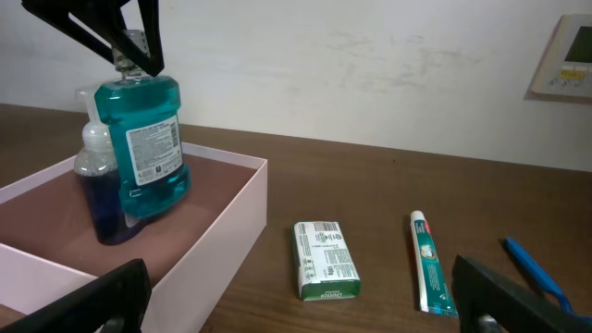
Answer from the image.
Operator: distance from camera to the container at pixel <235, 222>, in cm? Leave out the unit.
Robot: 27.9
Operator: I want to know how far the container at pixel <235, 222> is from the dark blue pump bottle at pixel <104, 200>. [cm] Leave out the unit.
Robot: 14.1
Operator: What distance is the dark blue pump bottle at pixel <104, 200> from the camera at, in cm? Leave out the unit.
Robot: 30.2
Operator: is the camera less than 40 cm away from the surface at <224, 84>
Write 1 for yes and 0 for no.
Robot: 0
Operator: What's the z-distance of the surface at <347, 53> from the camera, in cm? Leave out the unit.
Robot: 54.9
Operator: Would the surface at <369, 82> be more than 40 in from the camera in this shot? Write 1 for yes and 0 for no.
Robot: 0
